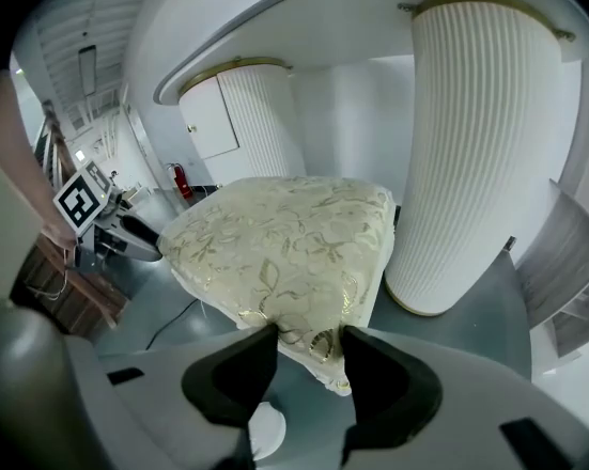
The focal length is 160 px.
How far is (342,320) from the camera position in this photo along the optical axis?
10.6cm

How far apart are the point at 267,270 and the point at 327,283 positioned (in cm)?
5.1

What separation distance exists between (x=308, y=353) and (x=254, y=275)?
0.076 m

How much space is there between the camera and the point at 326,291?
0.380 feet

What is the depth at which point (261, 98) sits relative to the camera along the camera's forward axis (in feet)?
1.448

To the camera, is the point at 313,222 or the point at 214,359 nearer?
the point at 214,359

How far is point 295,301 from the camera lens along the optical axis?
0.381ft

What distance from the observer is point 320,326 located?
0.106 m

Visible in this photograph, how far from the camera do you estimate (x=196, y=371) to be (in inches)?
1.97

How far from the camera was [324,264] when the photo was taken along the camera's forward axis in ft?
0.417

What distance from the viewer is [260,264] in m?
0.140

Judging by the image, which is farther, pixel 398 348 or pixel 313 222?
pixel 313 222

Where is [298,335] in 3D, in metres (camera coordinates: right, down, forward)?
(0.002, 0.075, 0.107)

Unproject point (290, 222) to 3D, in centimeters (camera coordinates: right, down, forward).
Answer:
(-0.4, -1.2, 16.1)

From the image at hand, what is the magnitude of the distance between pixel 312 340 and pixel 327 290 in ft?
0.129

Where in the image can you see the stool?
[288, 239]

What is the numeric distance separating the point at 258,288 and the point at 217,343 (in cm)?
5.7

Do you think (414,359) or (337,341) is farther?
(337,341)
